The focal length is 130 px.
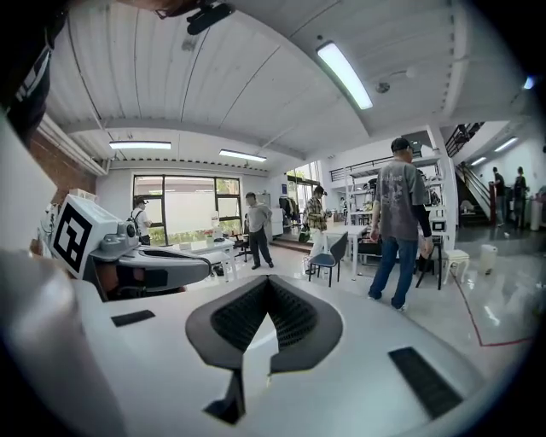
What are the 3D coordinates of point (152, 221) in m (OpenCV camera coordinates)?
(-3.589, 0.168, 3.058)

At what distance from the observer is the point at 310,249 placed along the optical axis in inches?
134.87

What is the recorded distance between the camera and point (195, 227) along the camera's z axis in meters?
3.913

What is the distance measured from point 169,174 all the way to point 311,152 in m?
4.497

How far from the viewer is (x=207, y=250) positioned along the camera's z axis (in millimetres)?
1524

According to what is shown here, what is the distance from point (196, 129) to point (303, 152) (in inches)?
111.90

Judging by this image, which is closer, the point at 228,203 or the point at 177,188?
the point at 177,188

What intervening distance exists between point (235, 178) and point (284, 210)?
94.33 inches

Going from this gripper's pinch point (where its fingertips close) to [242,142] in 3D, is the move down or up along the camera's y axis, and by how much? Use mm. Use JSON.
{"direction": "up", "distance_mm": 1607}

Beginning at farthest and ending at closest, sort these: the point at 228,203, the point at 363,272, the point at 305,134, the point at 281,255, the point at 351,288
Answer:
1. the point at 228,203
2. the point at 281,255
3. the point at 305,134
4. the point at 363,272
5. the point at 351,288

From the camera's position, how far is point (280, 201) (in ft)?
18.139

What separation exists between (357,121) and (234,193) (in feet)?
14.253

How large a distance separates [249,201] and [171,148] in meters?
2.397

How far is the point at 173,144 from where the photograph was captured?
7.697 ft

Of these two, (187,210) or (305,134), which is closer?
(305,134)

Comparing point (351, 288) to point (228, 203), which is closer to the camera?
point (351, 288)

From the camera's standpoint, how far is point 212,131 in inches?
81.02

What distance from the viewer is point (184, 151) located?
9.141 ft

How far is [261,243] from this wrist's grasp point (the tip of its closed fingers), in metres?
2.759

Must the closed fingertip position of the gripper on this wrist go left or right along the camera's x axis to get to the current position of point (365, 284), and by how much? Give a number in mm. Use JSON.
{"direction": "right", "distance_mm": 1462}

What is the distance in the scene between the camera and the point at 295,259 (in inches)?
120.63

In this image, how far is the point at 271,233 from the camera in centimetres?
488.9

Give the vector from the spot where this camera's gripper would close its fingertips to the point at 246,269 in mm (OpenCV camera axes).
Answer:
(-541, 1131, 2604)

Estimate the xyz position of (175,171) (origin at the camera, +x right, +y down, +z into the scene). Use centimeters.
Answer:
(-299.7, -139.4, 334.9)

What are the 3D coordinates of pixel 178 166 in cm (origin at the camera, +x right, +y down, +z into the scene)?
(-277.5, -149.2, 322.5)

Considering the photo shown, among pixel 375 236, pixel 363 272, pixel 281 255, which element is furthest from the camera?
pixel 281 255

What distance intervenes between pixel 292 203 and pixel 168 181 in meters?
4.799
